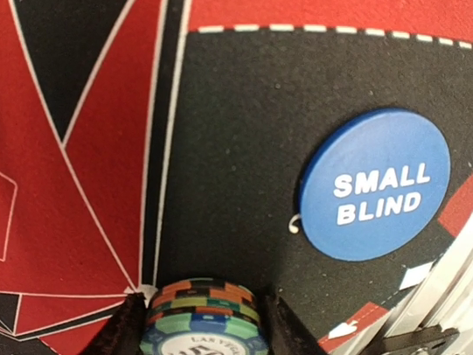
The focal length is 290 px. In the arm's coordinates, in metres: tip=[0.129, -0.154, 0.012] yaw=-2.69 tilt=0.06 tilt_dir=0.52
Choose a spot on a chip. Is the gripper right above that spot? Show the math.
Chip: pixel (180, 336)
Spot straight below the gripper: (204, 309)
Gap right in the picture ≈ -0.006 m
Gap up in the picture ≈ 0.008 m, after correcting for the viewing angle (in raw pixels, the point is below the landing spot)
Picture right, in the arm's axes = (cos(yaw), sin(yaw)) = (cos(-2.69), sin(-2.69)) = (-0.900, -0.436)
Picture up, in the arm's axes = (-sin(yaw), cos(yaw)) = (0.436, -0.900)
Move = gap right × picture right + gap up × picture up = -0.006 × (-0.900, -0.436) + 0.008 × (0.436, -0.900) = (0.009, -0.005) m
Target = tip + move = (0.129, -0.154) + (0.009, -0.005) = (0.138, -0.159) m
Distance to move = √(0.009² + (-0.005)²) = 0.010 m
Lined up (within 0.02 m)? 0.010 < 0.02, so yes
